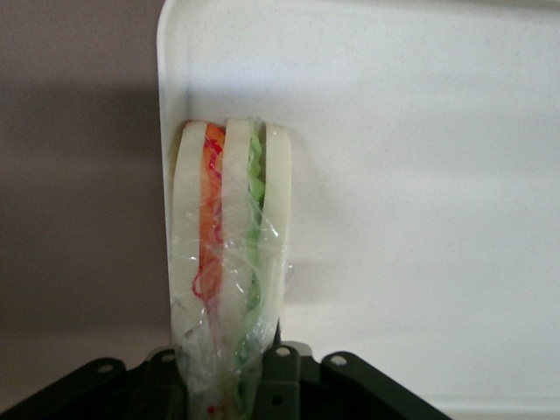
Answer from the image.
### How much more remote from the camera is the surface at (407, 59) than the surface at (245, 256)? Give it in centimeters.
3.7

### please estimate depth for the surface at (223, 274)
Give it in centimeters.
12.1

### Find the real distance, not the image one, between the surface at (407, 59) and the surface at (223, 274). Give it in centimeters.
13.1

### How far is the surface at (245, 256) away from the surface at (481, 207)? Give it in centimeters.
14.5

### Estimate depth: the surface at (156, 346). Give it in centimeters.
22.0

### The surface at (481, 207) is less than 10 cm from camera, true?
no

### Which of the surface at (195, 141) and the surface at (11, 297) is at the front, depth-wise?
surface at (195, 141)

